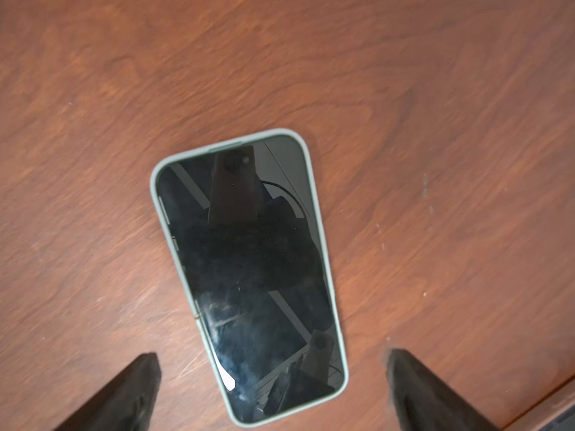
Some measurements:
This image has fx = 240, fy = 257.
Q: Range to the spot at pixel (204, 261)?
A: About 12.3 cm.
Q: How distant is the spot at pixel (14, 54) from the phone located at (249, 275)?
A: About 13.5 cm.
Q: Work out how far the spot at pixel (14, 54) is from the camera's viewpoint.
A: About 9.6 cm.
Q: How far away does the spot at pixel (243, 253) sit from the point where this was shot?
A: About 12.7 cm.
Q: Distance from the spot at pixel (243, 253) to the spot at pixel (109, 300)?
A: About 7.3 cm.
